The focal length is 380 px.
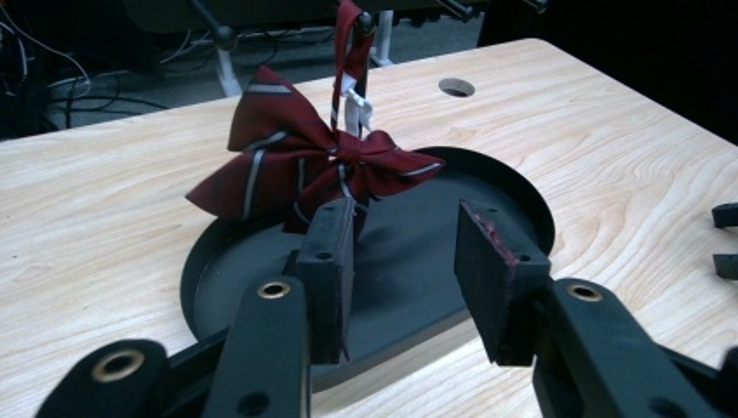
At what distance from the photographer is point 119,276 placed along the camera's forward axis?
28.0cm

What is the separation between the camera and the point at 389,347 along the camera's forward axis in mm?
234

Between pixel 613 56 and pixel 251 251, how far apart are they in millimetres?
988

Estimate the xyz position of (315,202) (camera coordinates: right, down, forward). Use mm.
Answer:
(-36, -4, 257)

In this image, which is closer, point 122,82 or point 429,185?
point 429,185

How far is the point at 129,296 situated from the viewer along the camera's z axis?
0.270 metres

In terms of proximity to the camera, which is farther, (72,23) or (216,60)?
(216,60)

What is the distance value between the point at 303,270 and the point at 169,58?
199.0 cm

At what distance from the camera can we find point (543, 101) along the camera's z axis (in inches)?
19.86

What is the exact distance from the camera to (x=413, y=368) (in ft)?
0.830

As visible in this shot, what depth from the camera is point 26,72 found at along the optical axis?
1344 mm

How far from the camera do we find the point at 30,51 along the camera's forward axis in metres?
1.395

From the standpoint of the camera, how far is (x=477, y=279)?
0.091 meters

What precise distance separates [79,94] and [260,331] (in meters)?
1.903

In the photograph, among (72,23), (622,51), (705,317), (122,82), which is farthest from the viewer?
(122,82)

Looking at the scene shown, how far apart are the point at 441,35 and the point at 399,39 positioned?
0.882ft

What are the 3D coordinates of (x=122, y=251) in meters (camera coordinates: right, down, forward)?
(-0.194, 0.033, 0.294)

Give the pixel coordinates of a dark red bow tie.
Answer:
[305,166]
